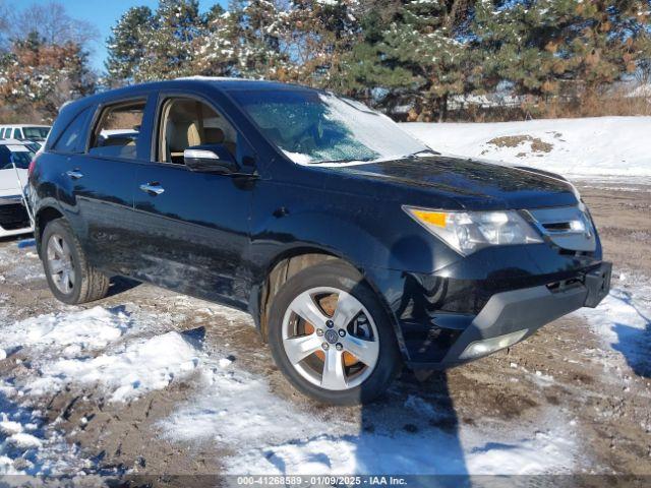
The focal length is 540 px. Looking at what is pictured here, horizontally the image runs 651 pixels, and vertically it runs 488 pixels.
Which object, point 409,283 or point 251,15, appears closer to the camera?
point 409,283

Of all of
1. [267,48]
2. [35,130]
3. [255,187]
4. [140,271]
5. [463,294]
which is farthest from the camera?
[267,48]

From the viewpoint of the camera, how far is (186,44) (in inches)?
1505

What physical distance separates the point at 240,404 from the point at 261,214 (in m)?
1.09

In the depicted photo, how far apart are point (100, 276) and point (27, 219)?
366 cm

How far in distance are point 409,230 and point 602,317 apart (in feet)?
8.06

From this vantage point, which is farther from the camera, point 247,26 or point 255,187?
point 247,26

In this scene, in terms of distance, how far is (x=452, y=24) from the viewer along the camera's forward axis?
83.3ft

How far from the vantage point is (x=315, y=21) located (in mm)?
29312

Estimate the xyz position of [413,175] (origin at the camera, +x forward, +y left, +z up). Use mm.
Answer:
(3031, -497, 388)

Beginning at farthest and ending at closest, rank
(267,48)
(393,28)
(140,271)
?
(267,48) → (393,28) → (140,271)

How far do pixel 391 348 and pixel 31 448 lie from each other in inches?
72.7

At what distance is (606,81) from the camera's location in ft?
71.9

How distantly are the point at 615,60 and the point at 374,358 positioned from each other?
23296 mm

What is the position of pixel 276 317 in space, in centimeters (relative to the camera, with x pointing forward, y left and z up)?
(310, 28, -43)

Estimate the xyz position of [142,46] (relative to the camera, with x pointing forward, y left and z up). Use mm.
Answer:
(44125, 15013, 16268)

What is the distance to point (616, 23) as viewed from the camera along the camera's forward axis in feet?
69.8

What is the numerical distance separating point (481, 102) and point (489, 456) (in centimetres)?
2558

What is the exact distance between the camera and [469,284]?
253 cm

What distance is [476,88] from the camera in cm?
2486

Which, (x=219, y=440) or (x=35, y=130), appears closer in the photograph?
(x=219, y=440)

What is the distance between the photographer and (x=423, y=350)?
2.61 metres

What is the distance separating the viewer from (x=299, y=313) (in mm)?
2998
